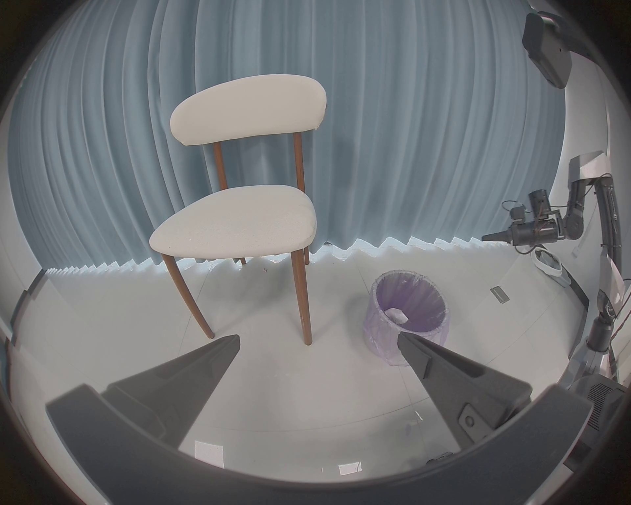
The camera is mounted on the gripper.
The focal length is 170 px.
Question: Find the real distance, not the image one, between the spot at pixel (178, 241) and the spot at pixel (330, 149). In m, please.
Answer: Approx. 0.649 m

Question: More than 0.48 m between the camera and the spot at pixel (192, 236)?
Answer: No

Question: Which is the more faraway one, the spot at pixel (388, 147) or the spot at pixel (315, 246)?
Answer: The spot at pixel (315, 246)

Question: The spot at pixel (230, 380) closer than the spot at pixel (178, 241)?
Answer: No

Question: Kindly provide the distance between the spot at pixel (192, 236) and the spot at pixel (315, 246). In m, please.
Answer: Approx. 0.686 m

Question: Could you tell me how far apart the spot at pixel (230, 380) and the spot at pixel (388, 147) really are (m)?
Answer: Approx. 1.150 m

